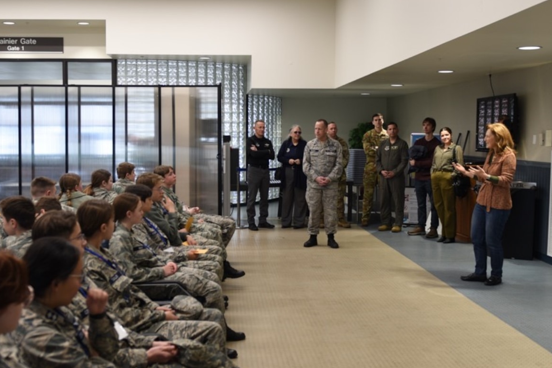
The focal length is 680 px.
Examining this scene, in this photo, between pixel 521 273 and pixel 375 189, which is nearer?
pixel 521 273

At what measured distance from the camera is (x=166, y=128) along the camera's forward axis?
9.80 metres

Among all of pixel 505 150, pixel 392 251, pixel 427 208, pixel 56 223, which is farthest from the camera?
pixel 427 208

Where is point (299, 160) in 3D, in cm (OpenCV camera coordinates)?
(36, -37, 1052)

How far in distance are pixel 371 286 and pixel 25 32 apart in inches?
311

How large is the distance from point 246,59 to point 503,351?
26.3 feet

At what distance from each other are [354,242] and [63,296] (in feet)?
24.8

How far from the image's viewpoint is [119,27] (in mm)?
10892

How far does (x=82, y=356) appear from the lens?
2240mm

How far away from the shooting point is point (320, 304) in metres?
6.11

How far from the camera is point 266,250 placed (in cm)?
891

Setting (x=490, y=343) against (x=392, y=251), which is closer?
(x=490, y=343)

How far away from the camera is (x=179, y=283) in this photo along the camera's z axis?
434cm

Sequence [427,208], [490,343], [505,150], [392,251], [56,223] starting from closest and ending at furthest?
[56,223] → [490,343] → [505,150] → [392,251] → [427,208]

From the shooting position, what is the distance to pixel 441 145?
9.59 m

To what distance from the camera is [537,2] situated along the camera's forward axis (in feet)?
13.7

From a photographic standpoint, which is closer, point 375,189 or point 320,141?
point 320,141

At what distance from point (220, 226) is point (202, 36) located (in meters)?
4.67

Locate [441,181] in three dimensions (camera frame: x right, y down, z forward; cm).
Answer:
(226, -3, 932)

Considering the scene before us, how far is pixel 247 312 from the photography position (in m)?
5.79

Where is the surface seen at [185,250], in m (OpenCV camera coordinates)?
(-0.73, 0.54, 5.43)

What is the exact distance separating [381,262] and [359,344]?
3214 millimetres

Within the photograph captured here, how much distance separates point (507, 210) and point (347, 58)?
14.0 ft
